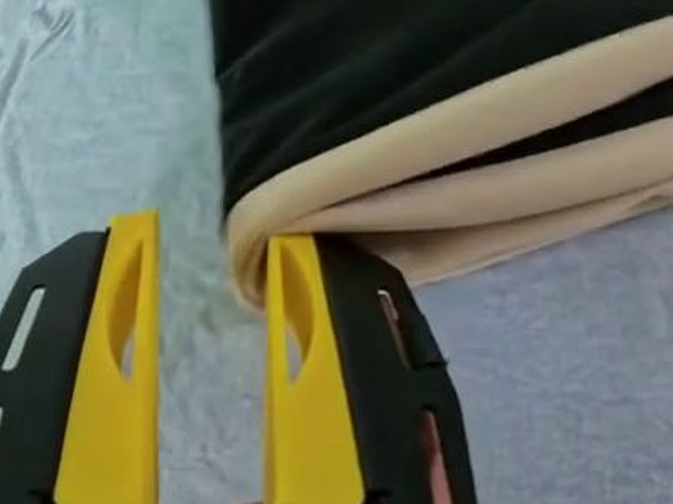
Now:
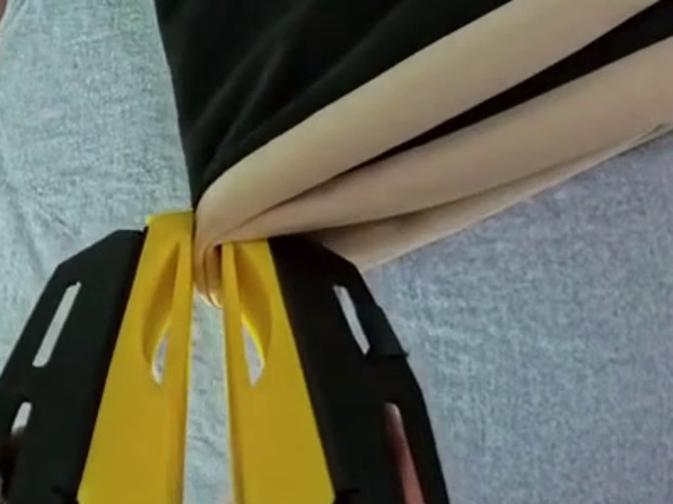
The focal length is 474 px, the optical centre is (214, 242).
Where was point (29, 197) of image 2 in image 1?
[45, 209]
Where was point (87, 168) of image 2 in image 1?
[113, 190]
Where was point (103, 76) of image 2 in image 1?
[142, 108]
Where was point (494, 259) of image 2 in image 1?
[504, 308]
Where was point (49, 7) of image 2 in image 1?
[91, 38]
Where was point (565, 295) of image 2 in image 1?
[566, 343]
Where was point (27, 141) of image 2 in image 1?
[51, 157]
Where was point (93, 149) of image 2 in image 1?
[123, 173]
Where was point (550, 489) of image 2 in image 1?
out of view
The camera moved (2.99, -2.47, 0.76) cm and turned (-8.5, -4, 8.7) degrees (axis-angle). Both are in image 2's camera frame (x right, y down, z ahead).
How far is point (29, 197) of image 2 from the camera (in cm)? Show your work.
Match in image 1: (45, 209)
Lens distortion: too large to triangulate
Estimated depth ≈ 34.2 cm
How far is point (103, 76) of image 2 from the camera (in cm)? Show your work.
Match in image 1: (142, 108)
Lens distortion: too large to triangulate
Estimated depth ≈ 32.3 cm
